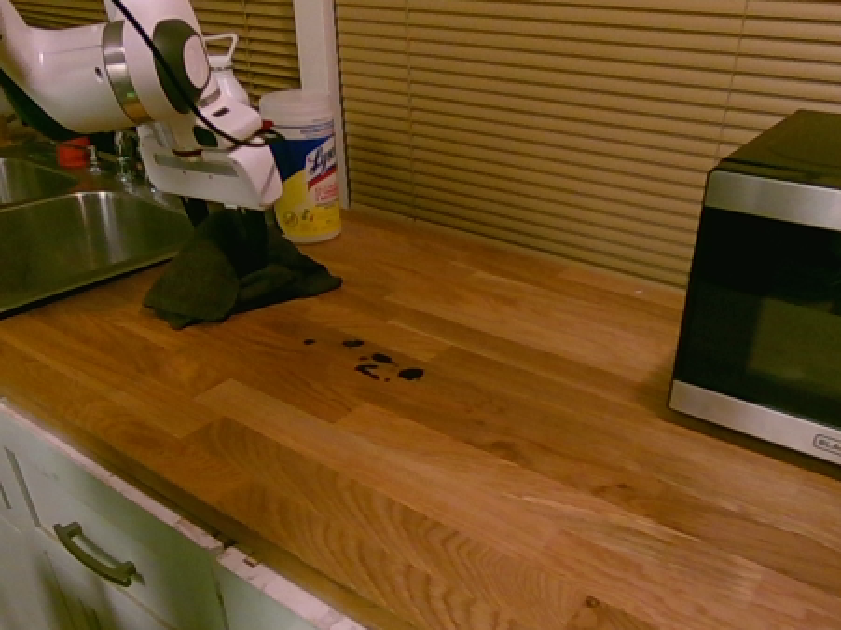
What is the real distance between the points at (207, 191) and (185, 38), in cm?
20.7
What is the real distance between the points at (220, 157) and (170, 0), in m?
0.16
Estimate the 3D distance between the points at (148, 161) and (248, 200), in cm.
16.4
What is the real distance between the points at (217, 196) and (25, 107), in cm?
22.6
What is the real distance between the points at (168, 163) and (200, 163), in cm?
6.0
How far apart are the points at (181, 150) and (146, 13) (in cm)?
16.5
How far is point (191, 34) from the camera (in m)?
0.71
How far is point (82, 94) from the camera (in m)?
0.69
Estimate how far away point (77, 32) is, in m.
0.69
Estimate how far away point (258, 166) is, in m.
0.82
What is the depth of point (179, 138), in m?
0.81
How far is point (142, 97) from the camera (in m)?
0.69
